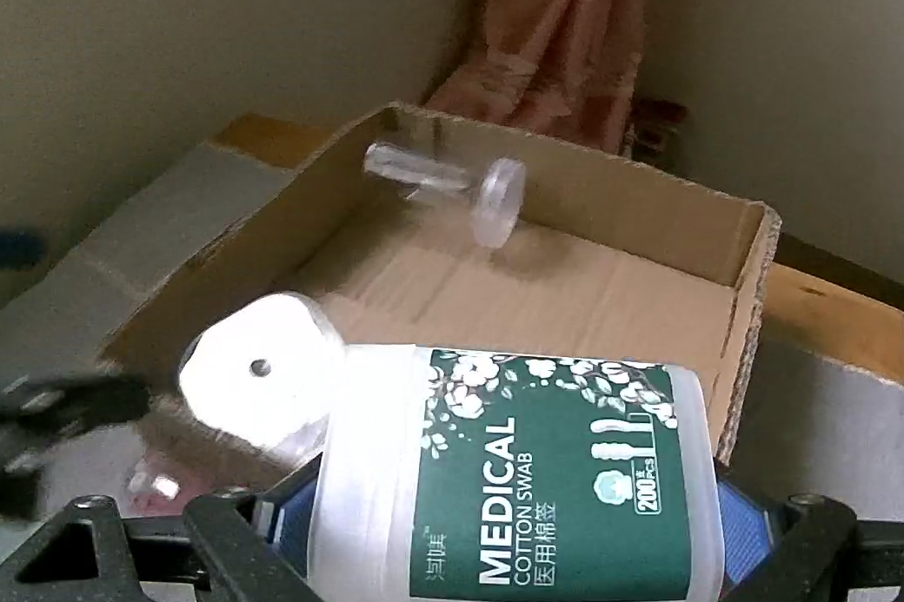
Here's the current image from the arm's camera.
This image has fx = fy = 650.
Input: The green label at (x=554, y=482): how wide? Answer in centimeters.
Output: Just about 4.9 cm.
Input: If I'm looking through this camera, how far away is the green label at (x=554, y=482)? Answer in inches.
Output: Maybe 4.5 in.
